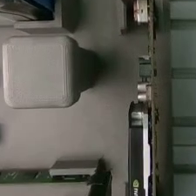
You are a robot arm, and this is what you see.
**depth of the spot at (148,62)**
20.5 cm

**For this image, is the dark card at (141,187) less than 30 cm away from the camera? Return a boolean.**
true

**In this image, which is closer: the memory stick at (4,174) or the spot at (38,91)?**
the spot at (38,91)

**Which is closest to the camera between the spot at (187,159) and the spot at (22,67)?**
the spot at (22,67)

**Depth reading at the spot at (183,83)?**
27.4 cm

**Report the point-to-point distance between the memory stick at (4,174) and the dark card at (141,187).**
12.3 cm

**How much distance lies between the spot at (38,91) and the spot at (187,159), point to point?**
18.0 cm

